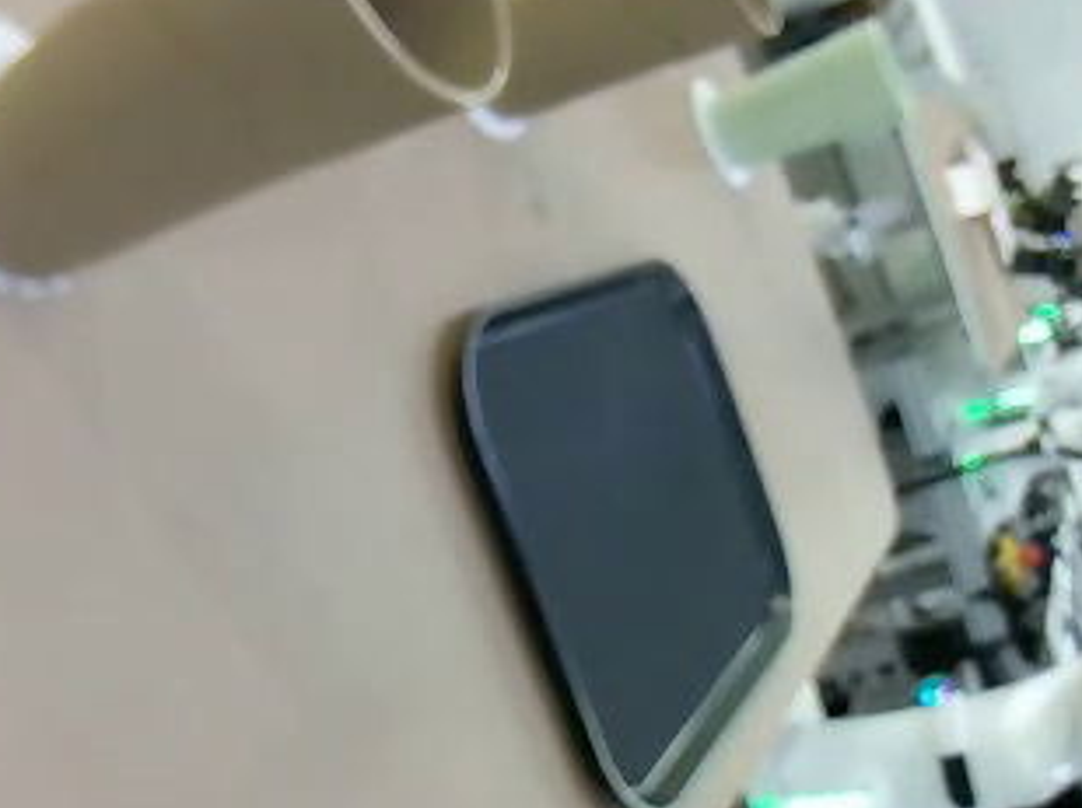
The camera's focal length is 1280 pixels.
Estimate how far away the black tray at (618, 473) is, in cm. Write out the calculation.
Actual size ≈ 25.9 cm
Edges: (555, 296), (711, 738)
Size in the image = √((711 − 555)² + (738 − 296)²) = 469 px
Depth = focal length × actual size ÷ size in the image = 1280 × 25.9 ÷ 469 = 70.7 cm
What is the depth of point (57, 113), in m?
0.312
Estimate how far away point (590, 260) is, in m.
0.742
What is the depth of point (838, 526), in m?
1.045
